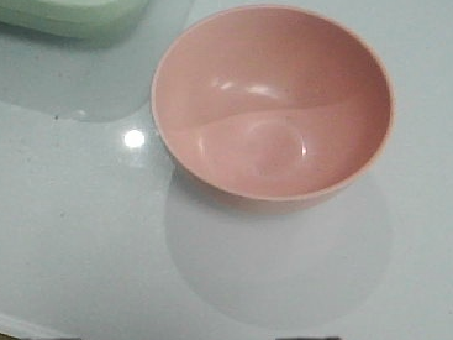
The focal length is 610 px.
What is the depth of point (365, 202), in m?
0.373
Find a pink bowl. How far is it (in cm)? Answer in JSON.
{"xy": [272, 98], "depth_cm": 38.8}
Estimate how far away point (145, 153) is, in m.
0.393
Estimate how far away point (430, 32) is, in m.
0.431
